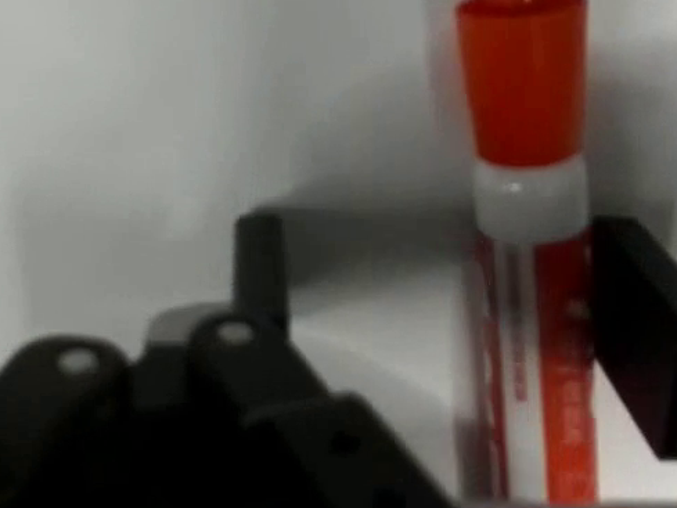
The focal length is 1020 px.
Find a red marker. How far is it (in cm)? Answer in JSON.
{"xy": [519, 20], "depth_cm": 13.9}
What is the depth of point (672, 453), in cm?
13.7
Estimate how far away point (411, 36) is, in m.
0.15
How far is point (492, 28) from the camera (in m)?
0.14
